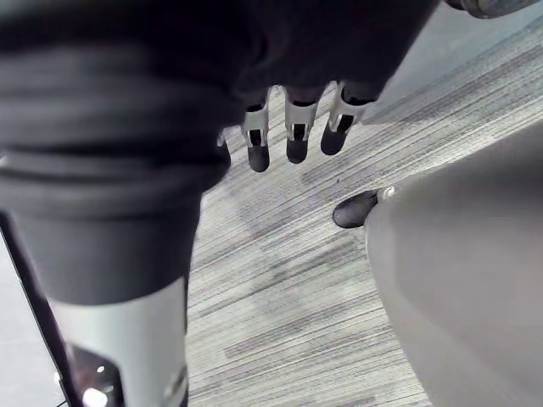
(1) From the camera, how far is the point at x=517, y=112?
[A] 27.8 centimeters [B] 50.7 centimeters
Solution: B
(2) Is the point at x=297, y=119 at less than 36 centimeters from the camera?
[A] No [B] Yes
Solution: B
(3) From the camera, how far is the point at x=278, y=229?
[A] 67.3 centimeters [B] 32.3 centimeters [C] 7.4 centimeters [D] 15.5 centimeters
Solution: A
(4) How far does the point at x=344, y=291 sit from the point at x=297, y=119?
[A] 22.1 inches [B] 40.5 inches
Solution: A
